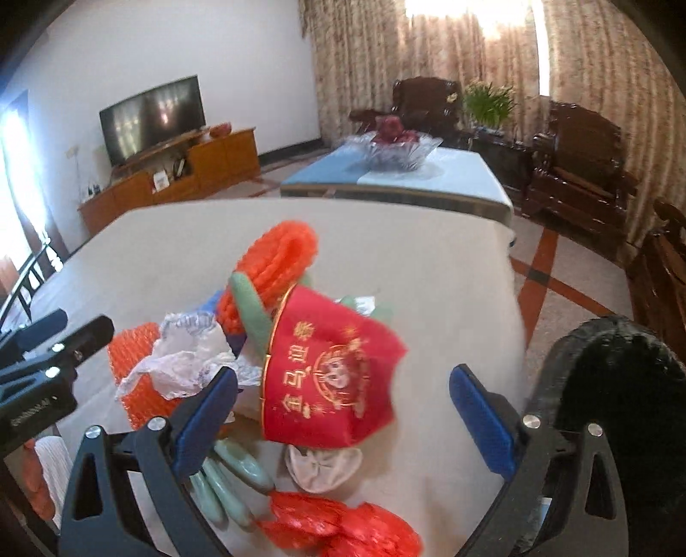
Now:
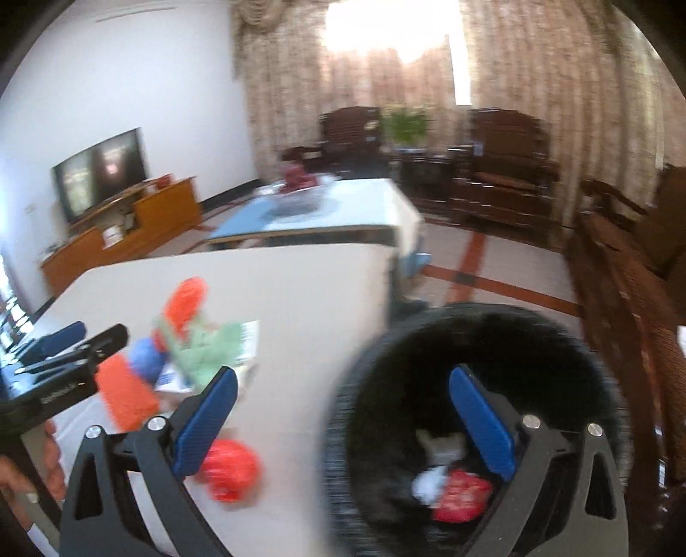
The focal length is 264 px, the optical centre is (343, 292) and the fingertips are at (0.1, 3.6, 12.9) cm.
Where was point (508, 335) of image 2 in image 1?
[644, 361]
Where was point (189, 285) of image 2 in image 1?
[287, 230]
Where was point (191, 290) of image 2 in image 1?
[291, 236]
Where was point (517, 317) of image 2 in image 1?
[652, 343]
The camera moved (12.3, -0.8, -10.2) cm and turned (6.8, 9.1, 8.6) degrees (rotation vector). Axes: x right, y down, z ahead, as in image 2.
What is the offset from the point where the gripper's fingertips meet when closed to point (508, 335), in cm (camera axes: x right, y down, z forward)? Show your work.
Same point in image 1: (644, 361)
Lens distortion: too large to triangulate
Depth: about 28.9 cm
Right of the camera: about 21.2 cm
Down from the camera: about 5.6 cm
From the fingertips = (right, down, depth) - fingertips = (21.2, 5.6, 28.9) - (0.1, 3.6, 12.9) = (21.1, 2.0, 16.0) cm
Would the fingertips close on that exact spot? no
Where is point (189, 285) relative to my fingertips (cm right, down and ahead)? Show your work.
Same point in image 1: (287, 230)
Lens distortion: too large to triangulate
Depth: about 29.8 cm
Right of the camera: about -19.8 cm
Down from the camera: about -0.8 cm
From the fingertips = (right, down, depth) - fingertips = (-19.8, -0.8, 29.8) - (0.1, 3.6, 12.9) = (-19.9, -4.4, 16.9) cm
Would the fingertips close on that exact spot? no
